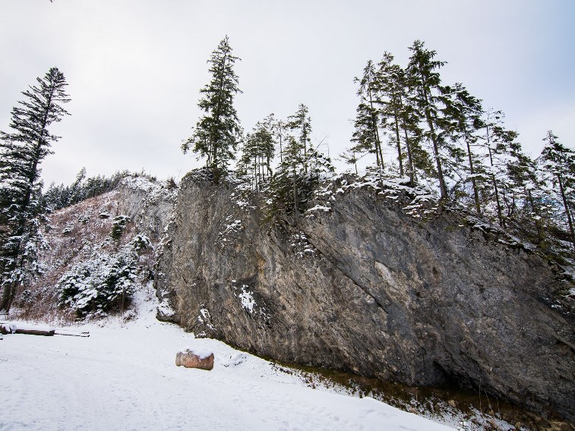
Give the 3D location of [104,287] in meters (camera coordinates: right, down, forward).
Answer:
(-17.06, 6.76, 23.42)

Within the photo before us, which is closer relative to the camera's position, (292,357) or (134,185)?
(292,357)

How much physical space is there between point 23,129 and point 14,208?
7.54 meters

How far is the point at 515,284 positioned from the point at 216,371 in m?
14.5

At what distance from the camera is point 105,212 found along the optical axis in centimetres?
4851

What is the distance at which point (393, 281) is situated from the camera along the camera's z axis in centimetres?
1348

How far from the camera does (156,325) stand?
21.3 m

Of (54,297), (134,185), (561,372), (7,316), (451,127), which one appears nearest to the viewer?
(561,372)

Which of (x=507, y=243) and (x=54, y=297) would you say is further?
(x=54, y=297)

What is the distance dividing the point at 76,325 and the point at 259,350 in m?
16.3

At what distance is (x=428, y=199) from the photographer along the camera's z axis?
45.2 ft

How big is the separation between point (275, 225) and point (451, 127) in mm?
12002

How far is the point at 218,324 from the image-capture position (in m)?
19.0

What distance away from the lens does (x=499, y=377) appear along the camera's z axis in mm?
11552

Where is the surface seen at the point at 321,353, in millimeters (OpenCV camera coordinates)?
(1906, 7898, 14994)

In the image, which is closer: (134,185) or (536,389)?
(536,389)

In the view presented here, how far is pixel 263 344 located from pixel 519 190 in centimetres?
1807

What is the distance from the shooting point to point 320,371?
1442 centimetres

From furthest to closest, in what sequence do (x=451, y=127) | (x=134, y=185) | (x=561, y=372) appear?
(x=134, y=185), (x=451, y=127), (x=561, y=372)

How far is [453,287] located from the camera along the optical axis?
41.4ft

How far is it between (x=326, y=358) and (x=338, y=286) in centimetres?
415

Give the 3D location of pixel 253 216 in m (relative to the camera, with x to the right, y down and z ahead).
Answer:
(-2.65, 0.10, 19.76)

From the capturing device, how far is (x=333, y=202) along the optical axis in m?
15.9
